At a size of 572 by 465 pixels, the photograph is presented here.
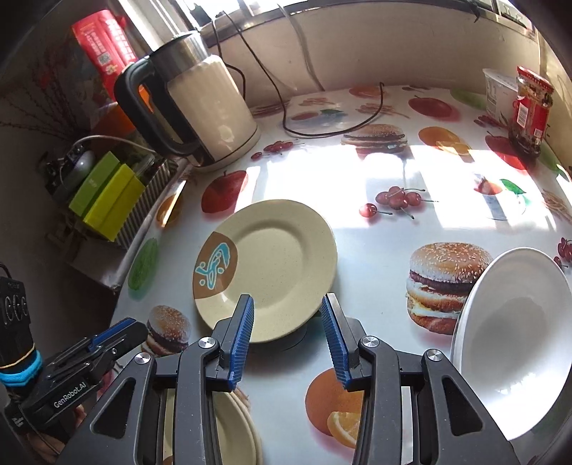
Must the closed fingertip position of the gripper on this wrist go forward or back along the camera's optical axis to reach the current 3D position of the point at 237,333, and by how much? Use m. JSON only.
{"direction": "back", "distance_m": 0.043}

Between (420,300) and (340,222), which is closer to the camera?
(420,300)

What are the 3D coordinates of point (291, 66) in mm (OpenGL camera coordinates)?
(14, 388, -368)

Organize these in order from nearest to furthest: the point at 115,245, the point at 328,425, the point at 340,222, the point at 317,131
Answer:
the point at 328,425
the point at 340,222
the point at 317,131
the point at 115,245

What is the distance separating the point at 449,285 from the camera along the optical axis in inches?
5.64

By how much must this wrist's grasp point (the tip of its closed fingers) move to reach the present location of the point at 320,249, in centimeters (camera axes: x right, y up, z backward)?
(2.9, 3.1, -5.8)

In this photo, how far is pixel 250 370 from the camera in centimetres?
16.8

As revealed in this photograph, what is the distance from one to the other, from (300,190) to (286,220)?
5.4 centimetres

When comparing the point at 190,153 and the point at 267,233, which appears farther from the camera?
the point at 190,153

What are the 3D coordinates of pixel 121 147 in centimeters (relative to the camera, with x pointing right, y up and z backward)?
(-38.2, 22.2, -36.9)

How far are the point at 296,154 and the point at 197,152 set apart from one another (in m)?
0.16

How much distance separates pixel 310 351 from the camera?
0.16m

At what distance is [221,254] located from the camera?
0.756 feet

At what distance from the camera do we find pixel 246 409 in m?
0.14

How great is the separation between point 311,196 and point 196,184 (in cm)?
22.4

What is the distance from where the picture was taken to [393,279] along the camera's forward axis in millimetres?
166

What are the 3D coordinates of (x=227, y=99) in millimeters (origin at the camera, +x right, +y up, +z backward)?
(-91, 223, -282)

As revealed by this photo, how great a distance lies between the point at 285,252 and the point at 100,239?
0.44m

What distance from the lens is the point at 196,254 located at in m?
0.26

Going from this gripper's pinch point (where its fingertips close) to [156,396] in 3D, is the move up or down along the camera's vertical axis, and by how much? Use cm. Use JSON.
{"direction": "down", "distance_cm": 1.8}

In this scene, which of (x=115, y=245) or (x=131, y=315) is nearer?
(x=131, y=315)

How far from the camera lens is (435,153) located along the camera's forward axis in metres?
0.21

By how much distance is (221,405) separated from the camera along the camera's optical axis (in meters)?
0.15

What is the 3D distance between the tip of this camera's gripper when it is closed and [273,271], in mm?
75

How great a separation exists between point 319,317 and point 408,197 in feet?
0.49

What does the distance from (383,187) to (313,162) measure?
0.10m

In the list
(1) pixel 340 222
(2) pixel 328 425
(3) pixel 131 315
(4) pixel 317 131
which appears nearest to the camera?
(2) pixel 328 425
